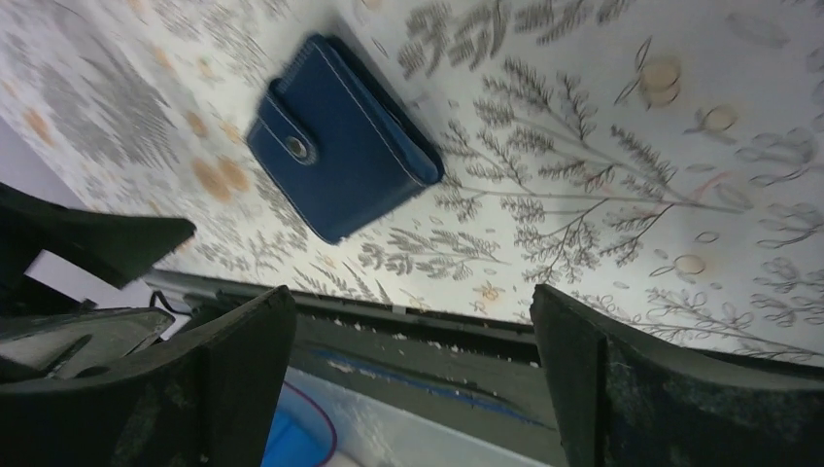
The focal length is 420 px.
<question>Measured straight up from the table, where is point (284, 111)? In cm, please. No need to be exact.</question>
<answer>Its height is 2 cm.</answer>
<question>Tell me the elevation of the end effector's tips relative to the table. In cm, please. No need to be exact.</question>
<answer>The drop is 6 cm.</answer>
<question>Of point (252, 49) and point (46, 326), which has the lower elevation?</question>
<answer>Point (252, 49) is lower.</answer>
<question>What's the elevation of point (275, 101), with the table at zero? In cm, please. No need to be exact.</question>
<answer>Its height is 2 cm.</answer>
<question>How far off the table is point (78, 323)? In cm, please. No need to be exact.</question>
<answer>It's 13 cm up.</answer>
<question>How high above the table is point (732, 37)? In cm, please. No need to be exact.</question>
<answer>Its height is 0 cm.</answer>
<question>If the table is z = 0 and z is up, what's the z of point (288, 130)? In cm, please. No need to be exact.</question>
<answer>Its height is 2 cm.</answer>
